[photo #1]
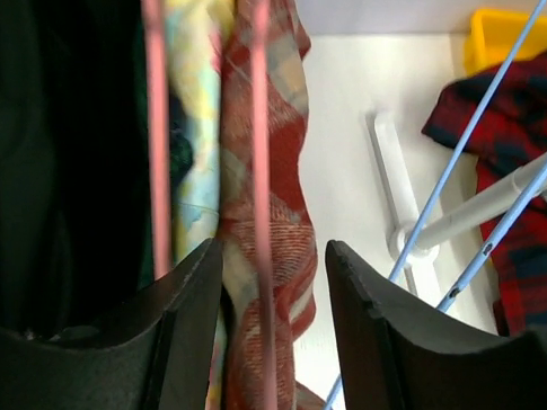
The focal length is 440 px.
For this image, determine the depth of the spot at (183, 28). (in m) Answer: 0.217 m.
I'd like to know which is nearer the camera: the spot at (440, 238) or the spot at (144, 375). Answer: The spot at (144, 375).
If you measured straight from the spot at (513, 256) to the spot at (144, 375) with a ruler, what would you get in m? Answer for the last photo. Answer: 0.510 m.
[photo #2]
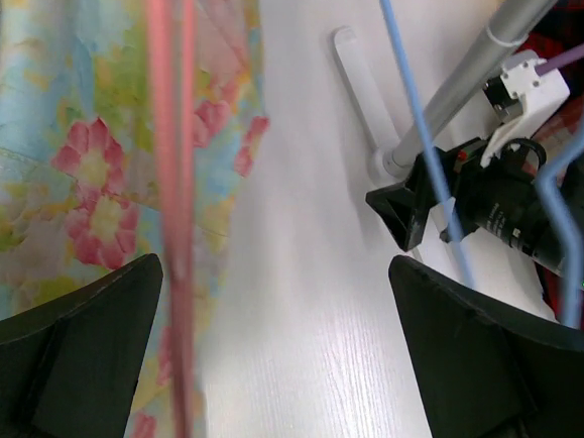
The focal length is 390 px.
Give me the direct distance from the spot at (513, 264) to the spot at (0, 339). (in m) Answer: 0.489 m.
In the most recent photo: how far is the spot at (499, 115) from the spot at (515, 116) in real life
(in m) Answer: 0.010 m.
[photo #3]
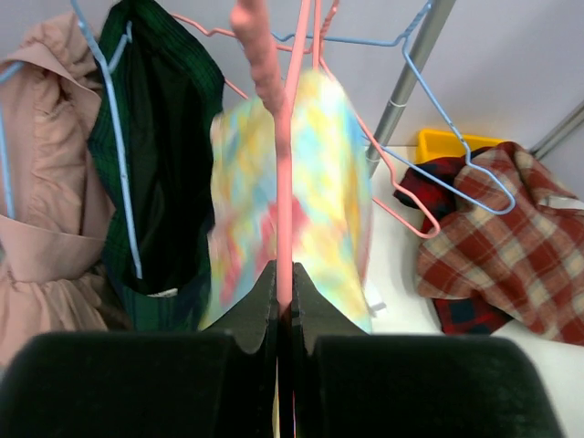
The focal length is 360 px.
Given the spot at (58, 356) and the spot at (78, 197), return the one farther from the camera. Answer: The spot at (78, 197).
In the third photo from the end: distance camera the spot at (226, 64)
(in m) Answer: 0.223 m.
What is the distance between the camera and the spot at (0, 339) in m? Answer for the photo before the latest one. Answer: 0.072 m.
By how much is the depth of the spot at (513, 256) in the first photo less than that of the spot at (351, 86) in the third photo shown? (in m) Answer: 0.214 m.
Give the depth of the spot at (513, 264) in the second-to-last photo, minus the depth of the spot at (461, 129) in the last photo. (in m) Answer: -0.407 m.
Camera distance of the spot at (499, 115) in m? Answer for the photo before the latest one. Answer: 0.283 m.
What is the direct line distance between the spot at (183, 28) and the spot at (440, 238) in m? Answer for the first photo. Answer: 0.357 m.
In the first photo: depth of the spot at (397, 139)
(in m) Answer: 0.590 m.
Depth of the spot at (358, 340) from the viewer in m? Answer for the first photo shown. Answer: 0.099 m.
